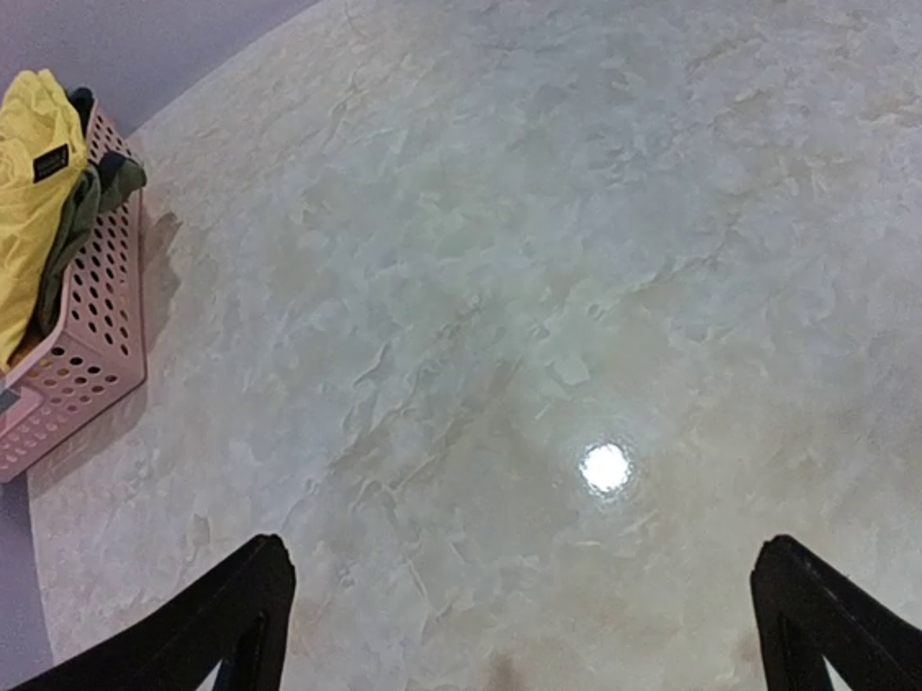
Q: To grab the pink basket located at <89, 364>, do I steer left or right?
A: Left
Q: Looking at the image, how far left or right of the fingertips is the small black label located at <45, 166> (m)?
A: Left: 0.271m
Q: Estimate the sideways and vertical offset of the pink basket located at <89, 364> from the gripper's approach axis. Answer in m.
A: Left: 0.267m; down: 0.069m
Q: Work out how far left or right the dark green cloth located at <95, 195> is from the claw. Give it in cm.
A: Left: 26.6cm
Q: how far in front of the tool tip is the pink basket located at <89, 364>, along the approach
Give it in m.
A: Around 0.164m
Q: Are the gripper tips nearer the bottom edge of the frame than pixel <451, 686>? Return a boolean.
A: False
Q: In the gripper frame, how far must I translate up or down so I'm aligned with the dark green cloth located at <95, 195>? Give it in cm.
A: Up: 2.4cm
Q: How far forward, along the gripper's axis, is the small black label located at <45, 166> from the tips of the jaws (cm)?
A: Around 17.6cm
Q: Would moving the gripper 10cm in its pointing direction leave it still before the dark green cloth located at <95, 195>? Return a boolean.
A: True
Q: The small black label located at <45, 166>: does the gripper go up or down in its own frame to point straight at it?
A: Up
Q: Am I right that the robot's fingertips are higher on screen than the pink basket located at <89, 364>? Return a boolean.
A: False
